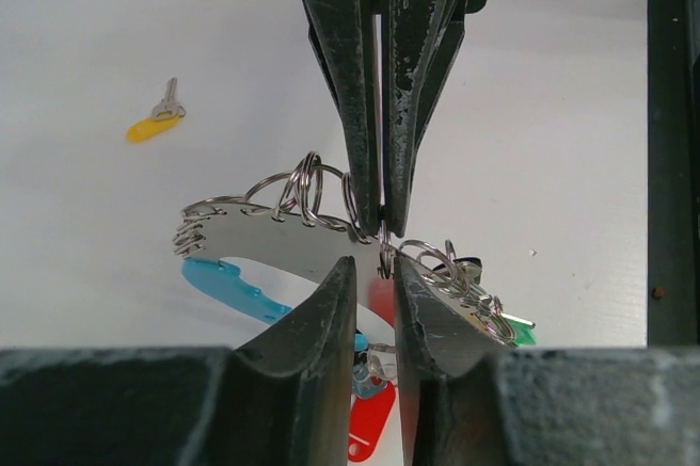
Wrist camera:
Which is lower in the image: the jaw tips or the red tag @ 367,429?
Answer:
the red tag @ 367,429
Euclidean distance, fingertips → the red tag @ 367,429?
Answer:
15.8 centimeters
